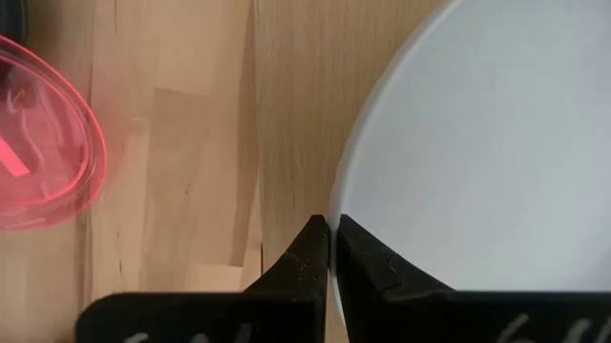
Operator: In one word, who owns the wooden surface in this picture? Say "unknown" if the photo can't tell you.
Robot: Unknown
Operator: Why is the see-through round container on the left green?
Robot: It's pinkish red, not green.
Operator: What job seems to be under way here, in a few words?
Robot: Gripping and moving a plate
Operator: Estimate the depth separation of the point at (286, 44) relative to the point at (499, 72).
Robot: About 15.3 centimeters
Operator: i need the depth for the light-blue plate located at (478, 162)
Robot: About 11.8 centimeters
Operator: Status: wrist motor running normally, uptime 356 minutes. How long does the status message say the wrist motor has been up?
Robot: The wrist motor has been up for 356 minutes.
Operator: How far off is the point at (300, 73) from whoever took this picture?
Robot: About 26.6 centimeters
Operator: From the camera, how far is the point at (322, 146)?
Robot: About 28.4 centimeters
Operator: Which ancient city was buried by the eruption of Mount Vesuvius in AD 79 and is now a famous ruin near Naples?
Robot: Pompeii was the famous city buried by that eruption.
